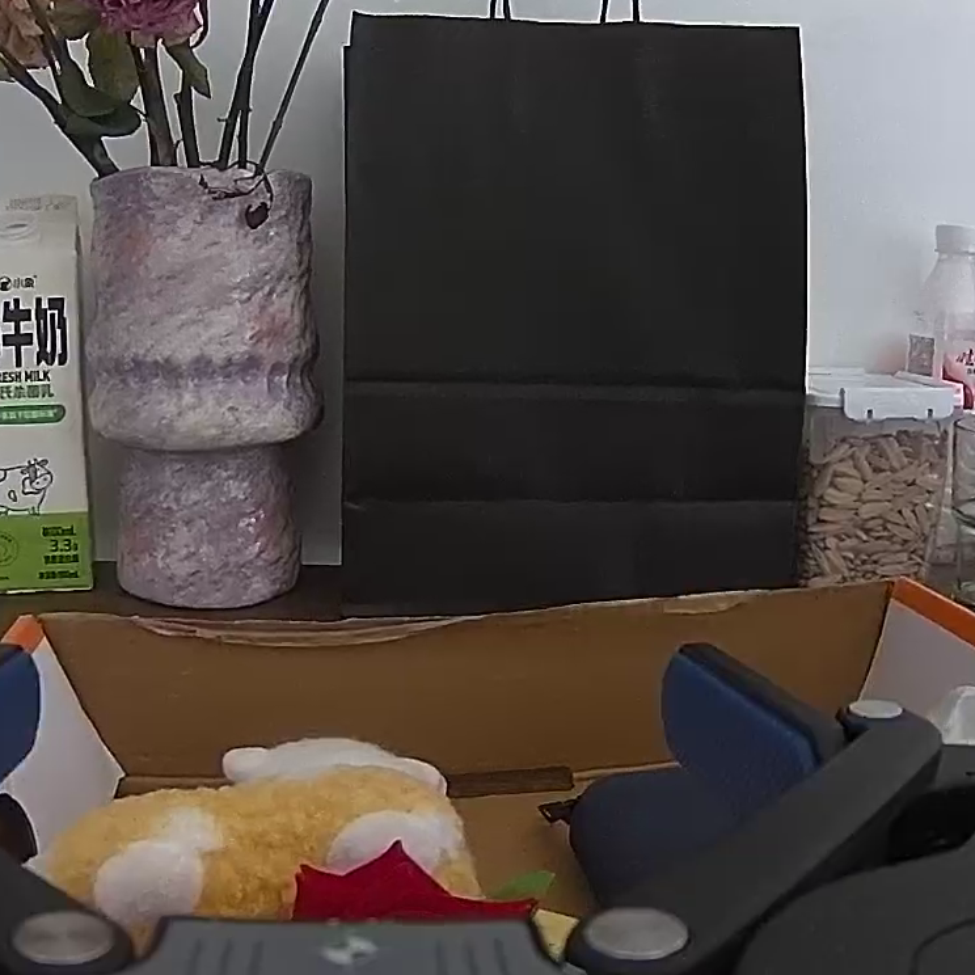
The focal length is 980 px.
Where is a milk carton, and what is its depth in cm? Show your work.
Pixel: (26, 400)
Edges: (17, 200), (30, 593)
Span in the image = sqrt((30 - 17)**2 + (593 - 200)**2) = 393 px
Real span ~ 23.4 cm
Distance = focal length * real span / span in the image = 980 * 23.4 / 393 = 58.4 cm
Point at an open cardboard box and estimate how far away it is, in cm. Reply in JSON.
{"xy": [464, 675], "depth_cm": 33.1}
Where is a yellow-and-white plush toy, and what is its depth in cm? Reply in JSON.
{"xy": [282, 826], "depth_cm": 20.0}
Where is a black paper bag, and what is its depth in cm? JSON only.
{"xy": [569, 321], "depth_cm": 50.6}
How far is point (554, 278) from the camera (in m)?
0.51
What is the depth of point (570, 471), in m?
0.51
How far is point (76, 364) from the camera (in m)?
0.55
